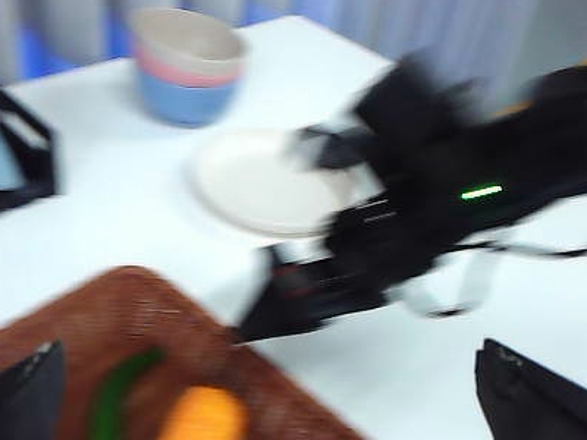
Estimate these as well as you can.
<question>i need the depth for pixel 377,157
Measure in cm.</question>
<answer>42.0 cm</answer>
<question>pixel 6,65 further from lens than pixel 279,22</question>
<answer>no</answer>
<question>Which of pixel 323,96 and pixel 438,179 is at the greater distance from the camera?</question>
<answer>pixel 323,96</answer>
